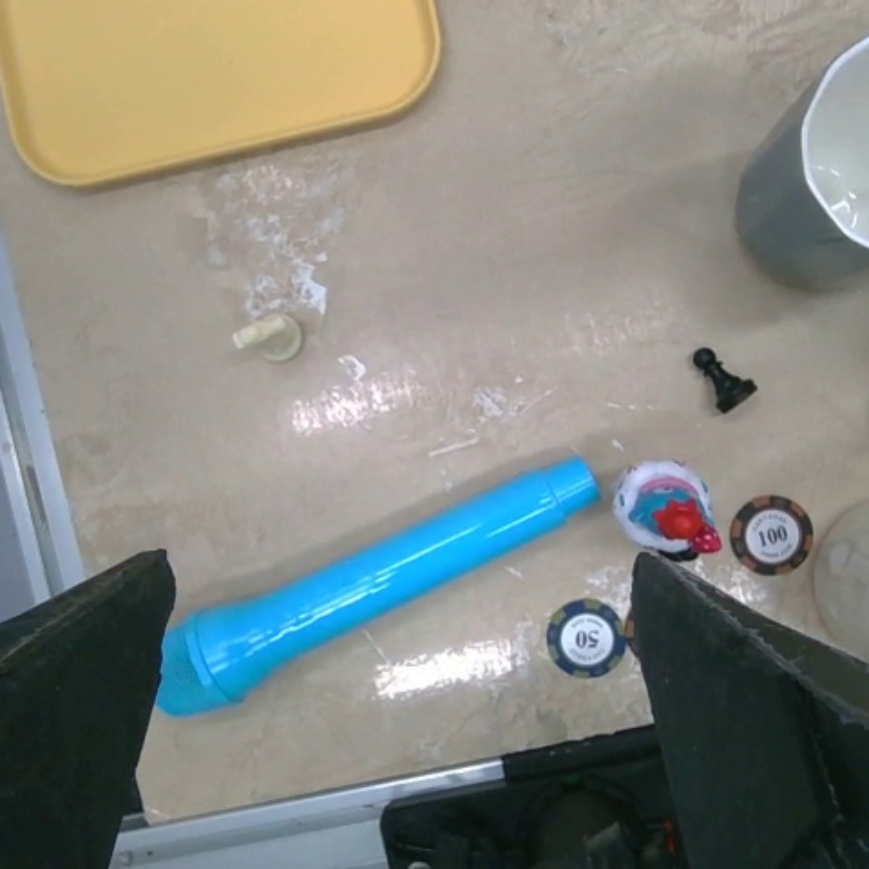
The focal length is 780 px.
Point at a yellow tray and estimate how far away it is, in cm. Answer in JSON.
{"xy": [151, 85], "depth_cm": 39.3}
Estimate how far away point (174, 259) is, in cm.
39.9
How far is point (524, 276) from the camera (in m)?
0.39
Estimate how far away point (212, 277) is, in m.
0.40
